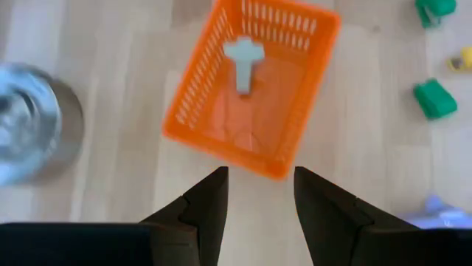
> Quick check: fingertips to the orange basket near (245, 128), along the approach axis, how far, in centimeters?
15 centimeters ahead.
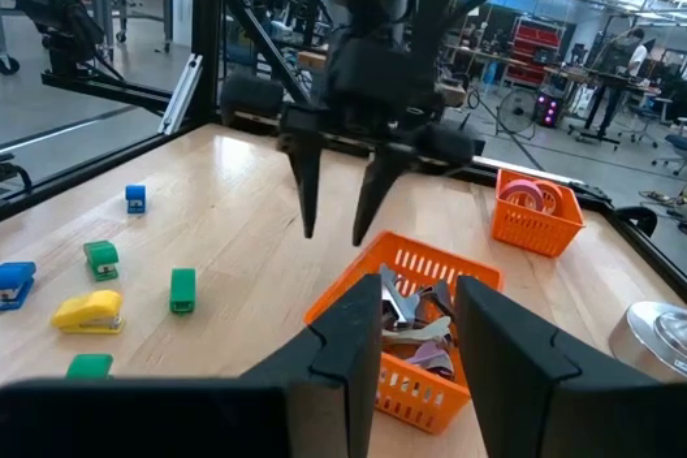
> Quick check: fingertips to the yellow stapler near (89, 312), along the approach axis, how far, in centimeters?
14 centimeters ahead.
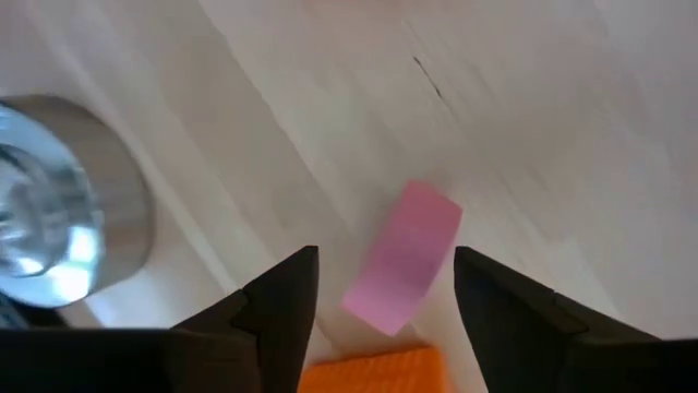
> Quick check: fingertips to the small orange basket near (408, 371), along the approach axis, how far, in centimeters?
4 centimeters ahead.
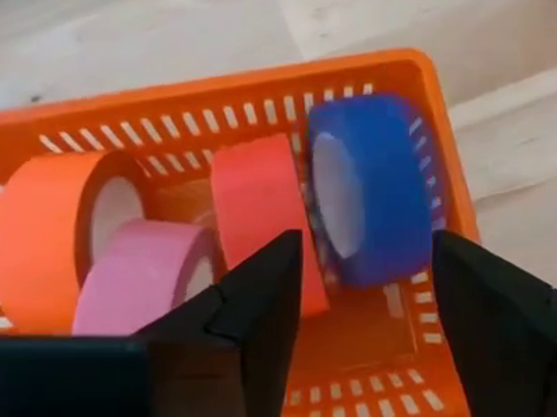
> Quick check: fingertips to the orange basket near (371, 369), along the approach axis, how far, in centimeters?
4 centimeters ahead.
